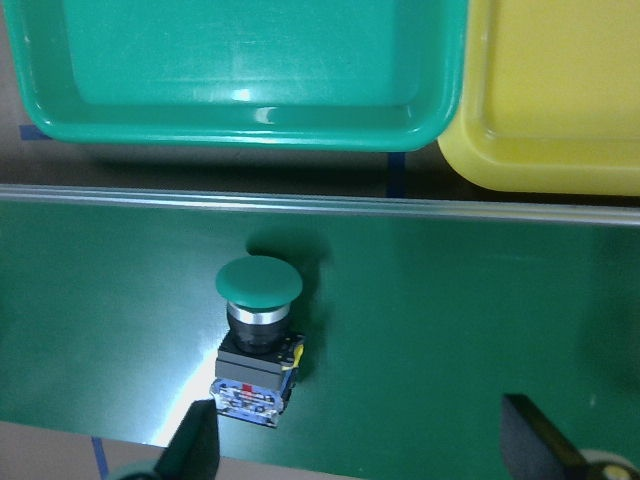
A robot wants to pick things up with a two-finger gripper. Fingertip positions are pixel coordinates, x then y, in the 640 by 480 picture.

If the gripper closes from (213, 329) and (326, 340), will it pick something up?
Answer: Yes

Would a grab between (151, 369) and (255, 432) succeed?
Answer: No

